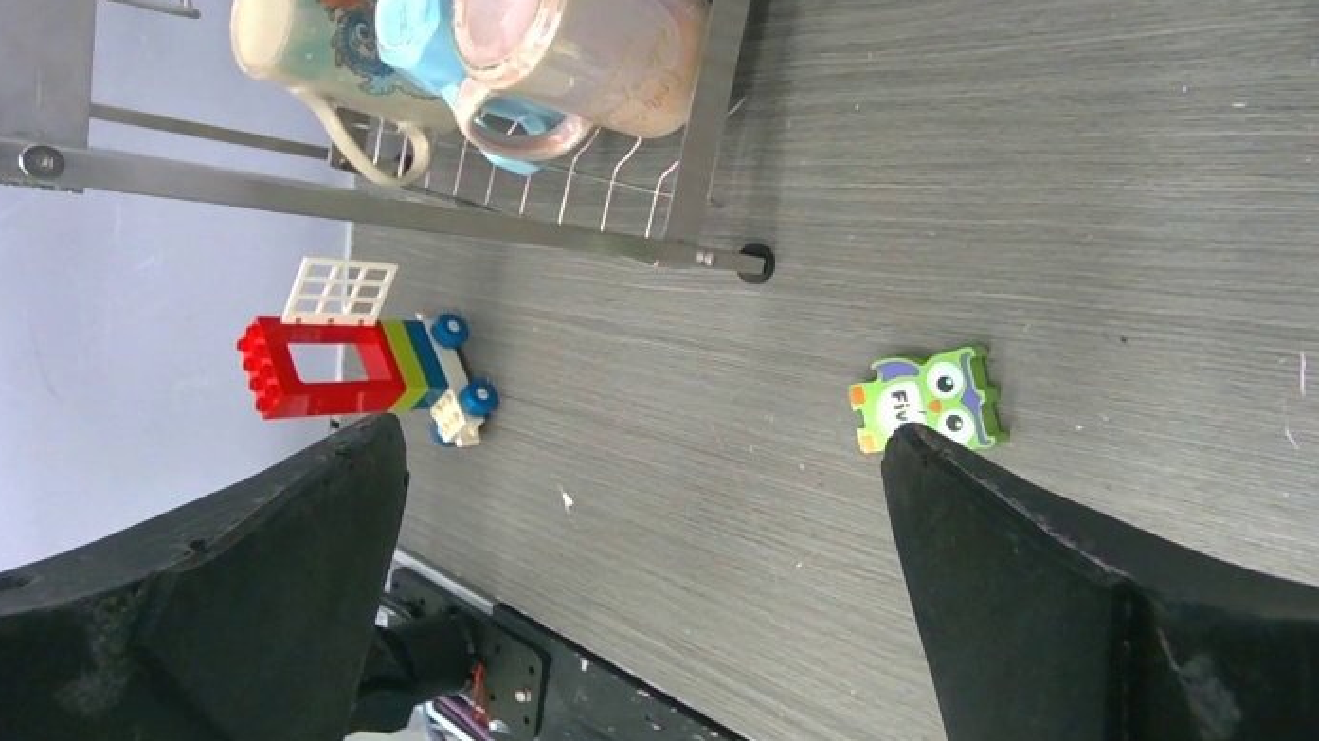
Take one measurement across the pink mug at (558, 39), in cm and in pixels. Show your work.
Physical size ~ 12.5 cm
Endpoints: (453, 18), (698, 67)
Size in pixels = sqrt((698 - 453)**2 + (67 - 18)**2) = 250 px
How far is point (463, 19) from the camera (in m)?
0.397
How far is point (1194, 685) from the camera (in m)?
0.065
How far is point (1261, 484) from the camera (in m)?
0.331
